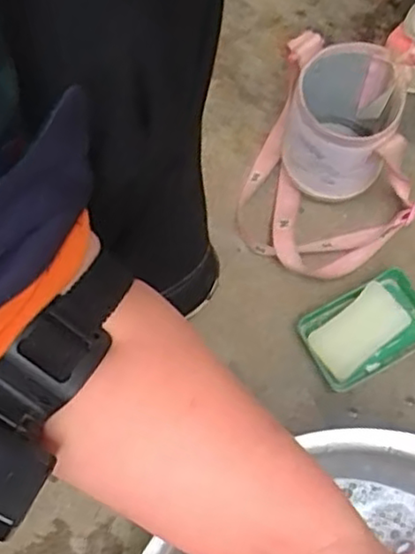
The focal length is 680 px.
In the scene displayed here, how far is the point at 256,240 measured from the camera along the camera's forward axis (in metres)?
0.648

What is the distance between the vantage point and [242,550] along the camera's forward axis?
10.88 inches

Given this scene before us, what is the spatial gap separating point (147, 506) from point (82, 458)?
3.5cm

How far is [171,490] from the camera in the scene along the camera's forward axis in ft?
0.891

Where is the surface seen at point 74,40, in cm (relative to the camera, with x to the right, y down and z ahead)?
(-5.1, -9.0, 27.0)

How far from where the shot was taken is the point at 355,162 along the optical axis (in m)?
0.585

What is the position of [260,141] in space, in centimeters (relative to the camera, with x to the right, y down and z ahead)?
(5.3, -13.5, 68.8)

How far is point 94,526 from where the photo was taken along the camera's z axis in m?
0.594

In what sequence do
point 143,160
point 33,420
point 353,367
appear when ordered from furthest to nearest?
point 353,367, point 143,160, point 33,420

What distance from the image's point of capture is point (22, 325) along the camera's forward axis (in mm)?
252

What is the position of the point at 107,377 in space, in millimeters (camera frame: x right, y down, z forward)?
(-39, 40, 267)

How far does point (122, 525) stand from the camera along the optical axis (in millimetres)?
590

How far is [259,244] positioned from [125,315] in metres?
0.376

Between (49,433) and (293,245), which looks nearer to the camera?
(49,433)

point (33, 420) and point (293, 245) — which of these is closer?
point (33, 420)

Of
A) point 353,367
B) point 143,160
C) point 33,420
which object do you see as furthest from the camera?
point 353,367

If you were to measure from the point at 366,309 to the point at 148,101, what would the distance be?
0.367 metres

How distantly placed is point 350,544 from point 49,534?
1.319 feet

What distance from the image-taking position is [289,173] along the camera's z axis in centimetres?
65.2

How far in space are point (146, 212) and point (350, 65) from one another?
33.5 centimetres

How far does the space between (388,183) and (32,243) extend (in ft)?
1.567

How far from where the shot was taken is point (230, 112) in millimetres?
698
